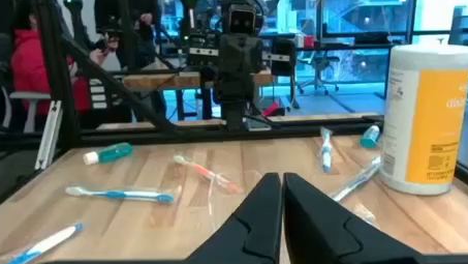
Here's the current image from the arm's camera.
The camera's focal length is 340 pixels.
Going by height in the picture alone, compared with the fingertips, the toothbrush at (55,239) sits lower.
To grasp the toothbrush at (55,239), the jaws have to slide left.
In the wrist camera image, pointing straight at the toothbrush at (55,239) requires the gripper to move down.
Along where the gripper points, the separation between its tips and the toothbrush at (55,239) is 9.4 inches.
